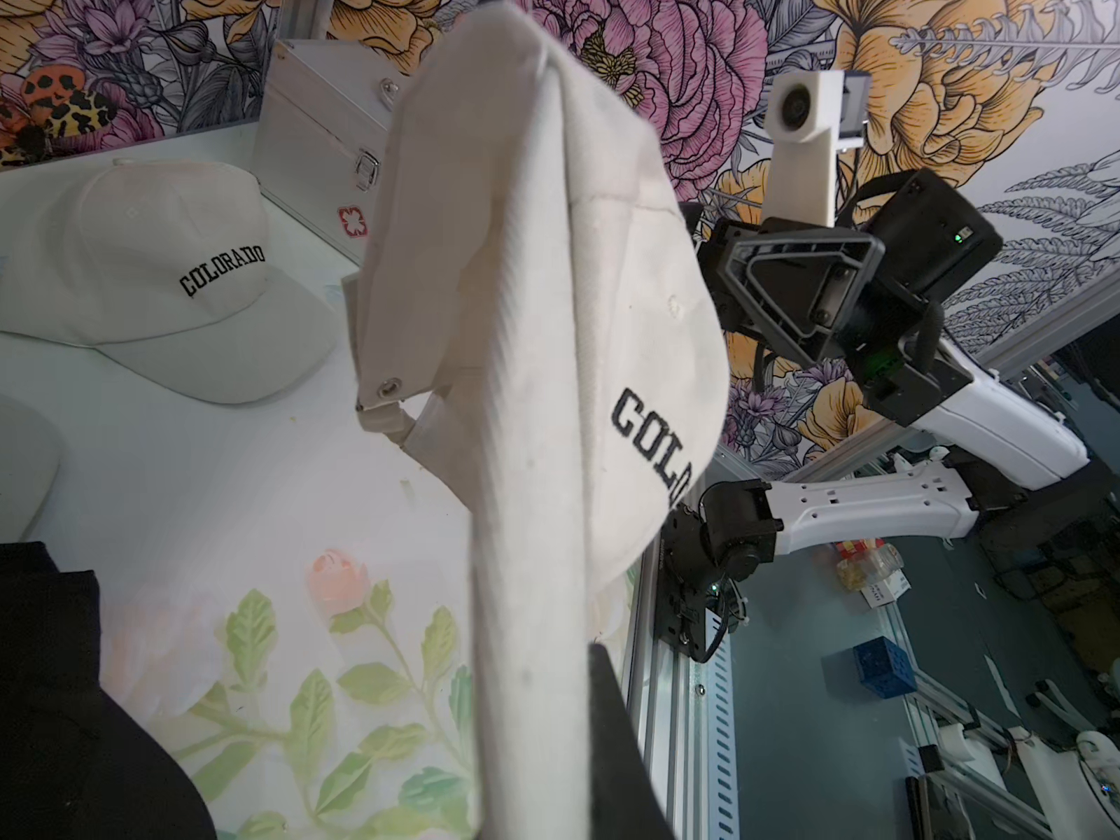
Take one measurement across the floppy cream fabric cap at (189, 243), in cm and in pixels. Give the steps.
Real span ≈ 19.2 cm
Opposite edges: (143, 375), (218, 163)
Span in the image = √((218 − 143)² + (375 − 163)²) = 225 px
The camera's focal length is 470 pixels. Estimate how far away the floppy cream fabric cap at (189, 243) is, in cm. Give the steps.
Depth = focal length × real span ÷ span in the image = 470 × 19.2 ÷ 225 = 40.1 cm
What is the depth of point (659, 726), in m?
0.469
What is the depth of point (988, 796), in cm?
68.1
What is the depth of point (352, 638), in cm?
36.2
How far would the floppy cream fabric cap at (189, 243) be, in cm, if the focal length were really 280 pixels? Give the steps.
Depth = focal length × real span ÷ span in the image = 280 × 19.2 ÷ 225 = 23.9 cm
